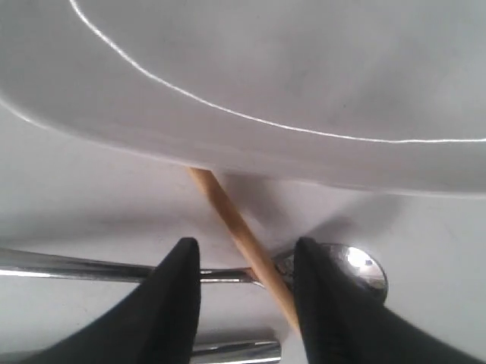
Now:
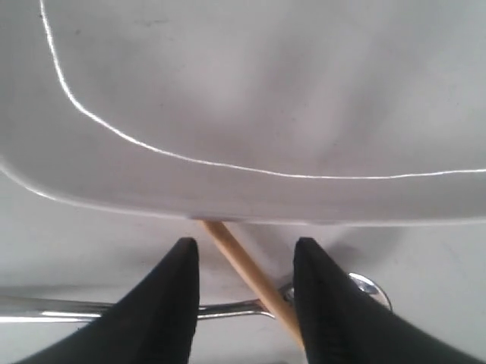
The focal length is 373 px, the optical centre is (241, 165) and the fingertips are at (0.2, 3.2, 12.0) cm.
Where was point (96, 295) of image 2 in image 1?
[82, 248]
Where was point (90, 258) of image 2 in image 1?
[80, 210]
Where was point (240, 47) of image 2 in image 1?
out of view
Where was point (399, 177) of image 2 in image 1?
[404, 143]
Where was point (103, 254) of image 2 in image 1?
[93, 205]
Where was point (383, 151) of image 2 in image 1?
[393, 117]
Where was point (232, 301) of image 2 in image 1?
[223, 266]
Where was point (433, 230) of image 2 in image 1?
[434, 203]
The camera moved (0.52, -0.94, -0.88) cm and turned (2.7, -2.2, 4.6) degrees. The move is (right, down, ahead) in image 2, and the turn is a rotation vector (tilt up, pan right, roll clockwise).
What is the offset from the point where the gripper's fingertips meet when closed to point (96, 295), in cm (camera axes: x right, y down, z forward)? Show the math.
In image 1: (82, 248)
Lens distortion: small
Without the rotation = (82, 248) rotated by (-2.7, 2.2, -4.6) degrees = (105, 277)
Disparity in y = 277 - 295 = -18 px
Pixels from centre = 277 - 165 = 112 px
Depth = (focal length · move down - pixels from centre · move ahead) / disparity = (373 · (-0.94) - 112 · (-0.88)) / (-18) = (-350.62 - (-98.56)) / (-18) = -252.06 / (-18) = 14.0 cm
Right of the camera = (x - centre x) · depth / focal length = (96 - 241) · 14.0 / 373 = -5.4 cm
Down from the camera = (y - centre y) · depth / focal length = (295 - 165) · 14.0 / 373 = 4.9 cm
Offset = (right, down, depth) - fingertips = (-5.4, 4.9, 14.0) - (0.2, 3.2, 12.0) = (-5.6, 1.7, 2.0) cm
If I closed now, would that point be between the fingertips? no
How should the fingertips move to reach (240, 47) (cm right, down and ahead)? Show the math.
In image 1: out of view, so can't triangulate
Estimated depth ≈ 14.9 cm
Right of the camera = (x - centre x) · depth / focal length = (240 - 241) · 14.9 / 373 = 0.0 cm
Down from the camera = (y - centre y) · depth / focal length = (47 - 165) · 14.9 / 373 = -4.7 cm
Offset = (right, down, depth) - fingertips = (0.0, -4.7, 14.9) - (0.2, 3.2, 12.0) = (-0.2, -7.9, 2.9) cm
If I closed now, would that point be between the fingertips? no
